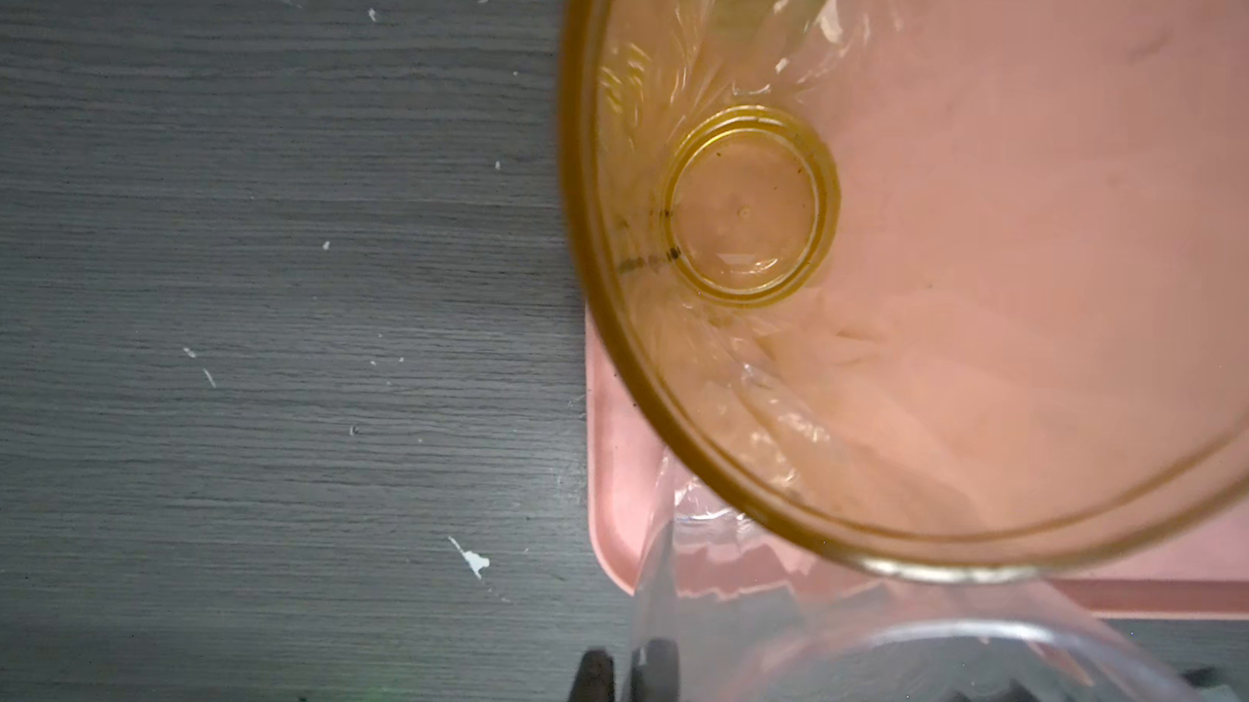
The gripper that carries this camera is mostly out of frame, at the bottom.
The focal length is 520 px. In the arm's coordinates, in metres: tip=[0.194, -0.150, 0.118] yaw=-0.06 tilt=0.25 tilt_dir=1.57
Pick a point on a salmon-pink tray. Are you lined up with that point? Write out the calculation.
Salmon-pink tray: at (1208, 575)
Going straight down, the gripper lands at: (620, 463)
Error right in the image ≈ 0.233 m
Error up in the image ≈ -0.042 m
Image right, in the arm's axes = (cos(yaw), sin(yaw)) = (cos(-0.06), sin(-0.06)) = (0.998, -0.060)
Image up, in the arm's axes = (-sin(yaw), cos(yaw)) = (0.060, 0.998)
Move = error right × image right + error up × image up = 0.233 × (0.998, -0.060) + (-0.042) × (0.060, 0.998) = (0.230, -0.056) m
Goal = tip + move = (0.194, -0.150) + (0.230, -0.056) = (0.424, -0.206) m
Distance to move = √(0.230² + (-0.056)²) = 0.237 m
Lined up (within 0.02 m)? 0.237 ≥ 0.02, so no
